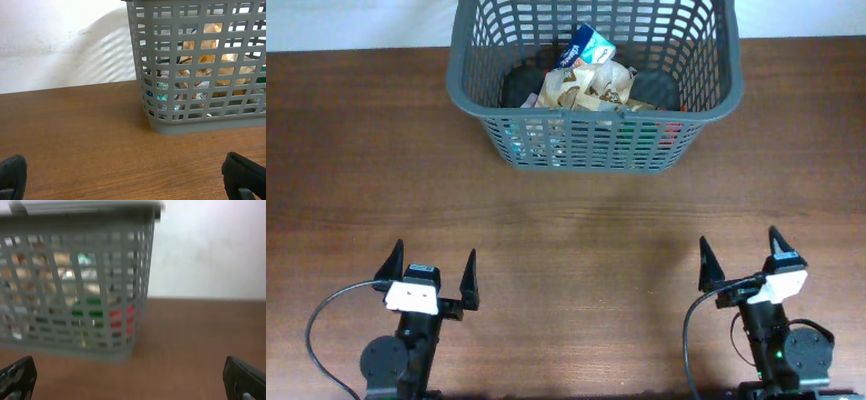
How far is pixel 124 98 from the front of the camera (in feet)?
1.713

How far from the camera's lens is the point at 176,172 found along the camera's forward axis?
0.296 meters

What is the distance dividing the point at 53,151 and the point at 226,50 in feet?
1.156

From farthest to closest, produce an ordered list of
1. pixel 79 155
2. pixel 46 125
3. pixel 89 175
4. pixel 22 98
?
1. pixel 22 98
2. pixel 46 125
3. pixel 79 155
4. pixel 89 175

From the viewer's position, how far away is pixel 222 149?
0.335 meters

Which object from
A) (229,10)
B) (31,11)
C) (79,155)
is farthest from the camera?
(31,11)

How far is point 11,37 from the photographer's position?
513mm

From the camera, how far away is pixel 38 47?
1.760 ft

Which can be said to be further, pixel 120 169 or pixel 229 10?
pixel 120 169

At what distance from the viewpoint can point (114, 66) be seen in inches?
23.75

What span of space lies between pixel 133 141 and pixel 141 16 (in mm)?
230

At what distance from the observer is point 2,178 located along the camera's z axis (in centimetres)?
7.4

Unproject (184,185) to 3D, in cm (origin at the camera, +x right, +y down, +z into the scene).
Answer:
(7.9, 13.1, 27.4)

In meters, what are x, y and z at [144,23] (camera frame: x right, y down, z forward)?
(0.016, -0.110, 0.259)

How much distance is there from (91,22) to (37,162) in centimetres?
40.1

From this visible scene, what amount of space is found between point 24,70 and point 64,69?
0.404 ft

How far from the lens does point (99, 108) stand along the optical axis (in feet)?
1.571

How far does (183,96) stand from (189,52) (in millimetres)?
85

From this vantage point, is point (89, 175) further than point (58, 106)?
No

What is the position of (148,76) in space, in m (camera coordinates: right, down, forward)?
(0.027, -0.040, 0.312)

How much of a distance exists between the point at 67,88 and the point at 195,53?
1.501 feet

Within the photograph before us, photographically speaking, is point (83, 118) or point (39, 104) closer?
point (83, 118)

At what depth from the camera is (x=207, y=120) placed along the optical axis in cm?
35.7
